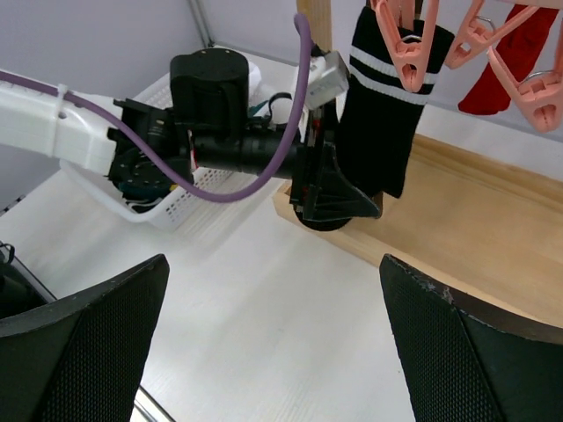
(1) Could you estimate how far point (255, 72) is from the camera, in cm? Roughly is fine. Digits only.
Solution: 64
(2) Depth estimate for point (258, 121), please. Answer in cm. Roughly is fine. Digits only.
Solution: 34
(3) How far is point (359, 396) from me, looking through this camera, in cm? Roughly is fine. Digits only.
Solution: 42
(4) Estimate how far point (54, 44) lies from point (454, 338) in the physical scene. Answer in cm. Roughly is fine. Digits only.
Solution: 90
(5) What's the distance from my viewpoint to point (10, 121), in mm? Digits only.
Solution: 279
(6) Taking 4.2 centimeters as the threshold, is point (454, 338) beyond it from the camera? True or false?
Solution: True.
